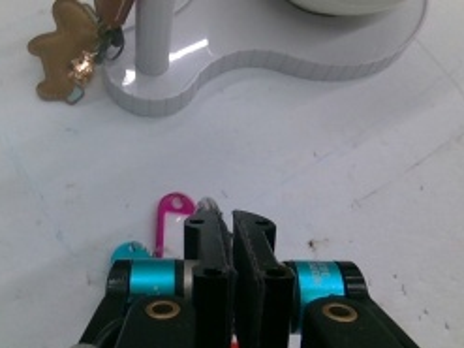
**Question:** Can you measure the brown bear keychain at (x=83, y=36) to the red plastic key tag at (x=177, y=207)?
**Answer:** About 4.3 inches

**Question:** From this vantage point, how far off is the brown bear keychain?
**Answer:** About 9.0 inches

